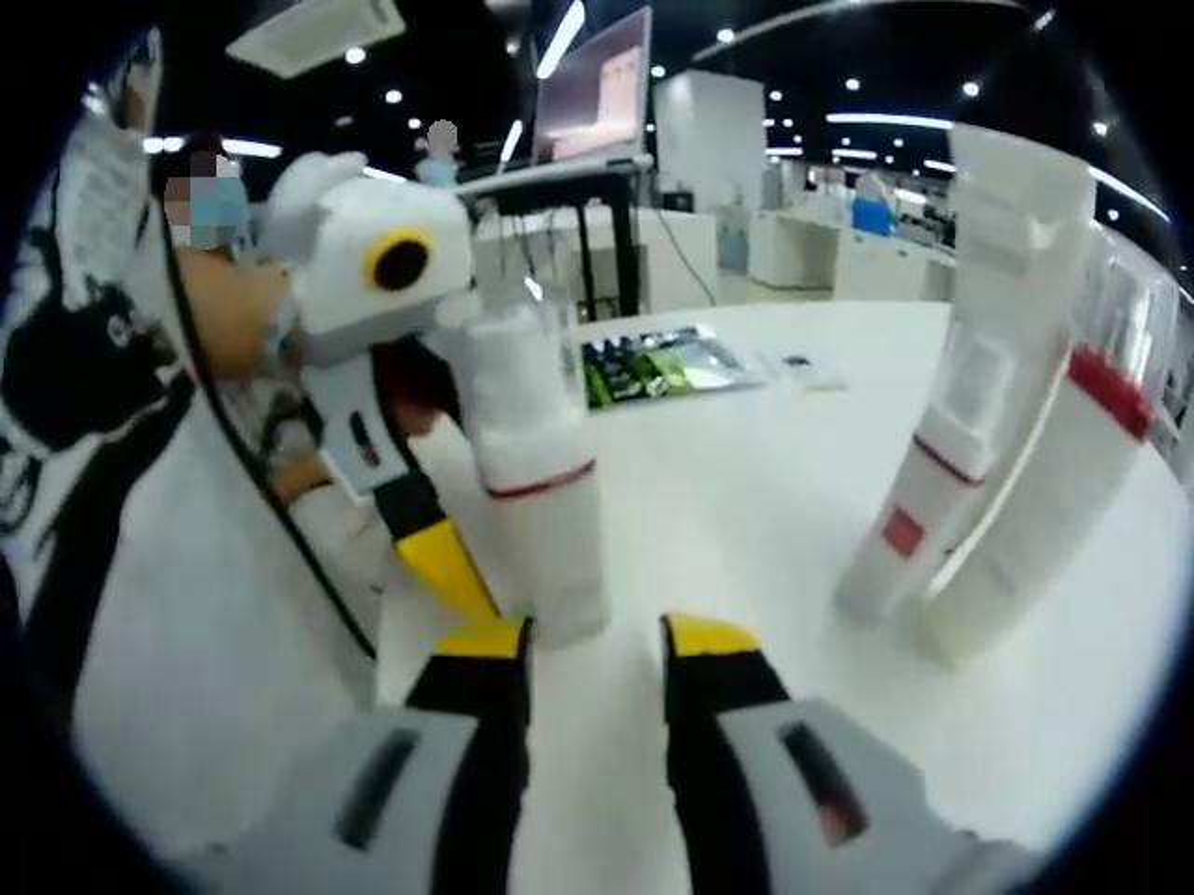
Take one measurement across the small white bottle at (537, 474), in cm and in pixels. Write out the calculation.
Physical span ~ 3.1 cm
Edge pixels: (483, 485), (595, 464)
Span in pixels = sqrt((595 - 483)**2 + (485 - 464)**2) = 114 px
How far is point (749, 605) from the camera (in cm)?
14.8
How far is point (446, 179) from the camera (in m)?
0.485
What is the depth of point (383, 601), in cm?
16.0
